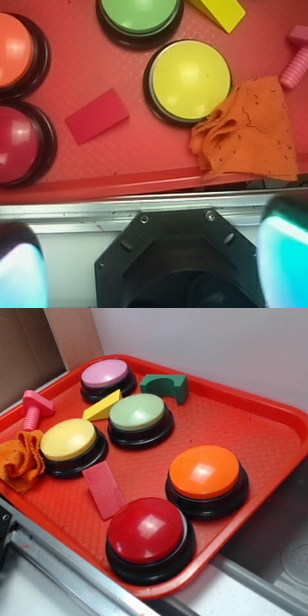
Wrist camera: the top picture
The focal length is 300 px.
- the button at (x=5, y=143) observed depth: 26.3 centimetres.
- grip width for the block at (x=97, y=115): 3.2 centimetres.
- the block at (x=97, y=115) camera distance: 29.4 centimetres.
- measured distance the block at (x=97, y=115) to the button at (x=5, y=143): 8.7 centimetres.
